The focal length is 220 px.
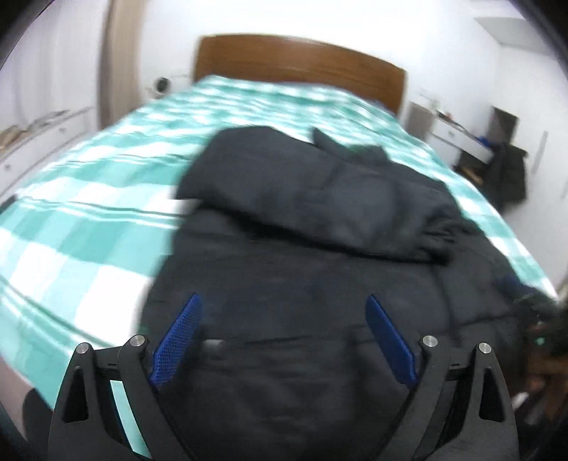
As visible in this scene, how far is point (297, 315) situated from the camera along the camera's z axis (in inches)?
5.38

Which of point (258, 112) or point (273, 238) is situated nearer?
point (273, 238)

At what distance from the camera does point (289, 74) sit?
139.3cm

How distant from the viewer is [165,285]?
151 millimetres

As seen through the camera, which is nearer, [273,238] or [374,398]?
[374,398]

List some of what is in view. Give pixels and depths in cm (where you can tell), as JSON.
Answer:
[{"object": "low white cabinet", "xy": [38, 142]}, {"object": "green-and-white checked bed", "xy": [89, 212]}, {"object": "large black puffer jacket", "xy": [319, 255], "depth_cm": 18.1}]

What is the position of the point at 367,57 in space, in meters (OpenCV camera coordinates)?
(0.709, -1.455, 1.259)

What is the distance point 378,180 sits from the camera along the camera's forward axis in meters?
0.256

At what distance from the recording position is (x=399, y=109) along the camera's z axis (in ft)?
4.881

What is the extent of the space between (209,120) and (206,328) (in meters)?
0.698

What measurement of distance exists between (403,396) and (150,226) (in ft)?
0.930

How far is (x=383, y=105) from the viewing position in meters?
1.487

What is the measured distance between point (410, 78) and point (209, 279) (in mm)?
2231

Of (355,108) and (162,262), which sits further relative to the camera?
(355,108)

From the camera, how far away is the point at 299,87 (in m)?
1.271

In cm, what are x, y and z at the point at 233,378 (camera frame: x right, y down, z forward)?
(-2.7, 8.1, 10.1)

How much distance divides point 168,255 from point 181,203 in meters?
0.091

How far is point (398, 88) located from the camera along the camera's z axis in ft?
4.535
